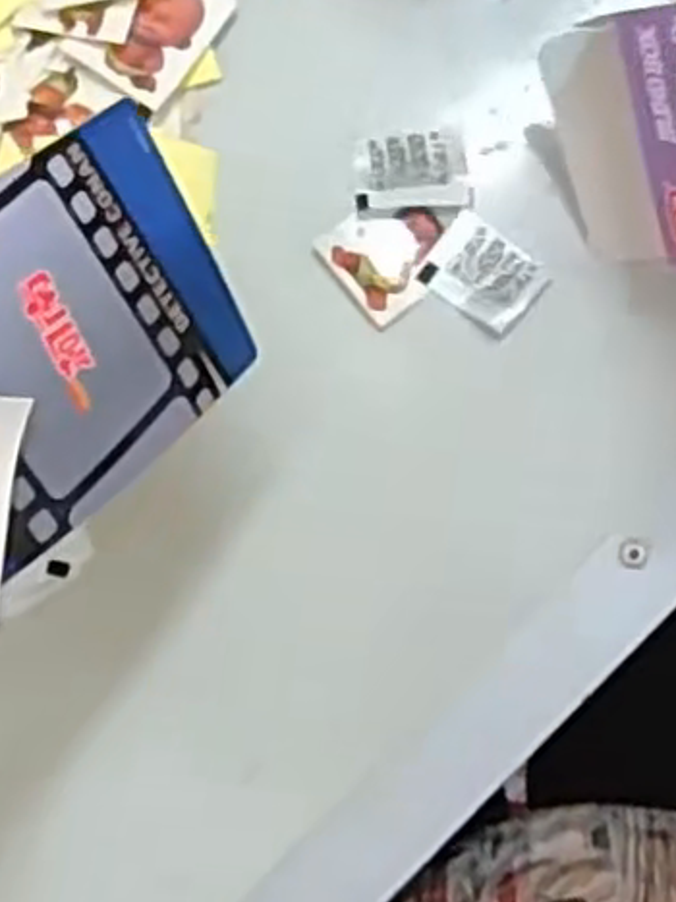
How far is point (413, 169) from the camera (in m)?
0.35
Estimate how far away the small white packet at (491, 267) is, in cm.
34.4
